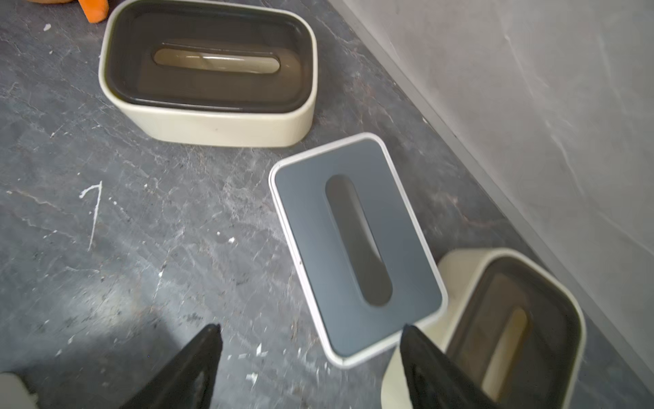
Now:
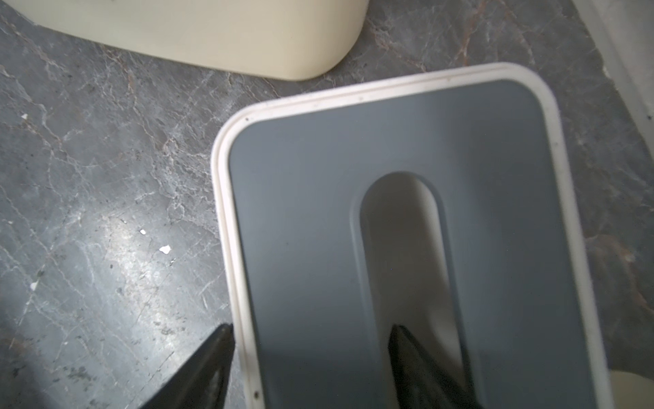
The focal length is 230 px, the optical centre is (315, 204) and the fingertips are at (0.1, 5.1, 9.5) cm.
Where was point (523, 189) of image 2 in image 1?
[380, 173]
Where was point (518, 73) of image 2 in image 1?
[371, 135]
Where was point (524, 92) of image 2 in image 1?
[374, 142]
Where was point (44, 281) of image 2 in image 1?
[166, 270]
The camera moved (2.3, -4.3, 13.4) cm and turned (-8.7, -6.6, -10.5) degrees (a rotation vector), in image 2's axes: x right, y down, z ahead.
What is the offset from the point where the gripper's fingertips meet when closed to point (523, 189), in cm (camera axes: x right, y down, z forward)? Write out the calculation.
Same point in image 1: (380, 173)
Lens distortion: small
Without the rotation = (380, 173) rotated by (8.7, 6.6, 10.5) degrees = (420, 150)
Shift in x = 420 - 523 = -103 px
Pixels from centre = 420 - 315 = 105 px
Depth = (focal length * move right - pixels from centre * move ahead) / shift = (230 * 2.3 - 105 * 13.4) / (-103) = (529 - 1407) / (-103) = -878 / (-103) = 8.5 cm
Right of the camera = (x - centre x) * depth / focal length = (523 - 315) * 8.5 / 230 = 7.7 cm
Down from the camera = (y - centre y) * depth / focal length = (189 - 204) * 8.5 / 230 = -0.6 cm
From the fingertips = (right, down, depth) - fingertips = (7.7, -0.6, 8.5) - (0.1, 5.1, 9.5) = (7.6, -5.7, -1.0) cm
Between the fingers? no
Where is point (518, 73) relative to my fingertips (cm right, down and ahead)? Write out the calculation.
Same point in image 1: (371, 135)
Lens distortion: small
Without the rotation = (371, 135) rotated by (8.7, 6.6, 10.5) degrees = (421, 107)
Shift in x = 421 - 518 = -97 px
Pixels from centre = 421 - 315 = 106 px
Depth = (focal length * move right - pixels from centre * move ahead) / shift = (230 * 2.3 - 106 * 13.4) / (-97) = (529 - 1420.4) / (-97) = -891.4 / (-97) = 9.2 cm
Right of the camera: about 8.2 cm
Down from the camera: about -4.9 cm
From the fingertips = (right, down, depth) - fingertips = (8.2, -4.9, 9.2) - (0.1, 5.1, 9.5) = (8.1, -10.0, -0.3) cm
Between the fingers? no
